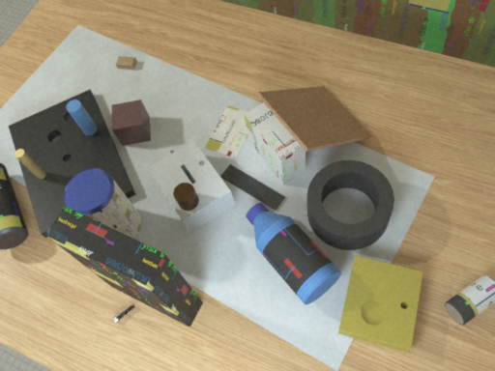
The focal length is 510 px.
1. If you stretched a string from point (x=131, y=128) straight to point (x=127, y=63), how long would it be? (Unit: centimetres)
16
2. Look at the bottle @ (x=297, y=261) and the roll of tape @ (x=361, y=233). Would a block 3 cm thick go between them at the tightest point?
No
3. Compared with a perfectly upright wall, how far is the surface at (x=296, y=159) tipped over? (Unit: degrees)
0
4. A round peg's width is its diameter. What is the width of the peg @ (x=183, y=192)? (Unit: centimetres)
3
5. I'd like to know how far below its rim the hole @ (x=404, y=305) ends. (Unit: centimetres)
1
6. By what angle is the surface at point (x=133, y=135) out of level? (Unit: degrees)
90
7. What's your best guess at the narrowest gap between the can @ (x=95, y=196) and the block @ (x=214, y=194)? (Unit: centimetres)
5
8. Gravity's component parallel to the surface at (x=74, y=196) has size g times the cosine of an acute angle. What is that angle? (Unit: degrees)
90
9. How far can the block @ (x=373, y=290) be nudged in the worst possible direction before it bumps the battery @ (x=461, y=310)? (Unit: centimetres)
3
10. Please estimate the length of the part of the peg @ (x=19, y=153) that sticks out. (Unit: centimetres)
7
